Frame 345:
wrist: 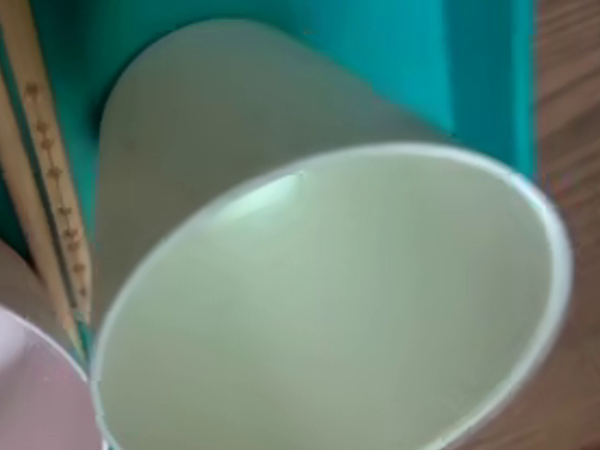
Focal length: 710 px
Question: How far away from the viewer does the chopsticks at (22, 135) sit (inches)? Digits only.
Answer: 6.4

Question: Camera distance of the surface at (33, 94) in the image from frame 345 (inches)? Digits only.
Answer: 6.2

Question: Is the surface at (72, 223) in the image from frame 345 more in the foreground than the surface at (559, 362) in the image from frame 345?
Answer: Yep

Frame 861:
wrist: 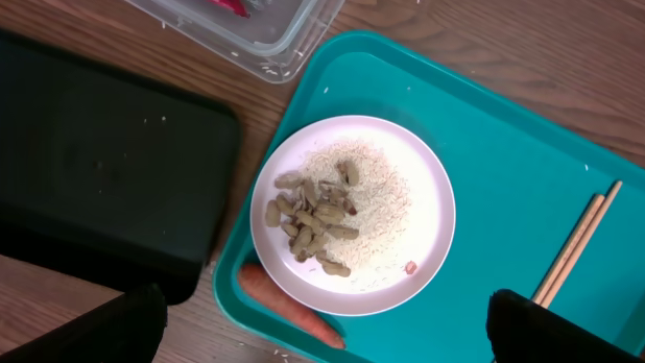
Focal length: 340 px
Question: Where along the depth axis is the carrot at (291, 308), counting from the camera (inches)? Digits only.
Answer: 12.5

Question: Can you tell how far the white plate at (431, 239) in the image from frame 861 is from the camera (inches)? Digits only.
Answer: 12.6

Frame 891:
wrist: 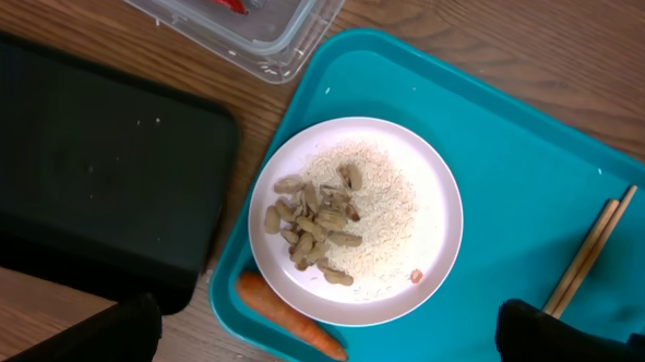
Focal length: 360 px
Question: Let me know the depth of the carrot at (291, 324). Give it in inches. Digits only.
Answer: 12.4

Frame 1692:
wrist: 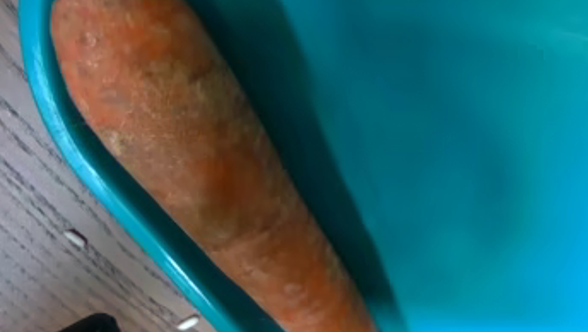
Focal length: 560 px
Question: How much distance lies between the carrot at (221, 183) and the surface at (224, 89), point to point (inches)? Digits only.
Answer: 0.7

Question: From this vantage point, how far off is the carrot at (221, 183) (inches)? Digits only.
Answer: 4.3

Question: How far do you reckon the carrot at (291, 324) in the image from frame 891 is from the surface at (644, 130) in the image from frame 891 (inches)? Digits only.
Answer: 14.4

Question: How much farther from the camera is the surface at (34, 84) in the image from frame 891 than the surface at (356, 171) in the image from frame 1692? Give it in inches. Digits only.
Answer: 7.3

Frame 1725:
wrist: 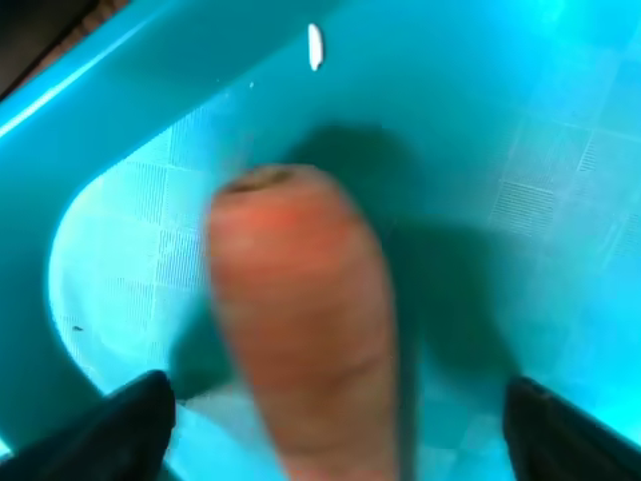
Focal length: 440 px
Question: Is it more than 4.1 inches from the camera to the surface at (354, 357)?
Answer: Nope

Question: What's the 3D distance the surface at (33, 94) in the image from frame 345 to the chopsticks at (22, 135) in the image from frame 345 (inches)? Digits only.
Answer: 0.4

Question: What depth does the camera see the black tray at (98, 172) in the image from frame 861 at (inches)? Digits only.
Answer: 12.8

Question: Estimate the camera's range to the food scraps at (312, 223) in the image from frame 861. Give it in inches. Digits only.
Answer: 12.0

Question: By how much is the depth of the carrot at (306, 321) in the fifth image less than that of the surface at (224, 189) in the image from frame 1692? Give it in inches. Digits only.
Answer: 1.4

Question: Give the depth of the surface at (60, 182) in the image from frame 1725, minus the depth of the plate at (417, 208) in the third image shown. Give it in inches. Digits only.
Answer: -9.2

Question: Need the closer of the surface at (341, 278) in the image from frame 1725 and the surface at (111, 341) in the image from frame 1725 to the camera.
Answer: surface at (341, 278) in the image from frame 1725

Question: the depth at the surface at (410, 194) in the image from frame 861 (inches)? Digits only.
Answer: 12.5

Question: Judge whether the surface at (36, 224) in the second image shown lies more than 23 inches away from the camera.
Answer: Nope

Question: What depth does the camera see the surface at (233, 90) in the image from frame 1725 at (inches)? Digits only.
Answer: 3.1

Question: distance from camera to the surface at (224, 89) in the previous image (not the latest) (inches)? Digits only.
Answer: 4.3

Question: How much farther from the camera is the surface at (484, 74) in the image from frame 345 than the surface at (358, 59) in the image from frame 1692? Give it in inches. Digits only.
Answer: 2.5

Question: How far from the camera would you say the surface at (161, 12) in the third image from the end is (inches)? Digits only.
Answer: 12.2

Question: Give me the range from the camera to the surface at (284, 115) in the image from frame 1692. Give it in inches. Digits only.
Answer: 5.1

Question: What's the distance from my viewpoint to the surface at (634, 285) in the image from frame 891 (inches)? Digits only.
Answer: 12.9

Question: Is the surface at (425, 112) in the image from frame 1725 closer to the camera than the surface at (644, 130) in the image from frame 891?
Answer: Yep

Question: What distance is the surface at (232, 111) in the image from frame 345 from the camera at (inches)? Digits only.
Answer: 4.6

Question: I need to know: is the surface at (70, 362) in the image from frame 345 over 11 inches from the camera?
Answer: Nope

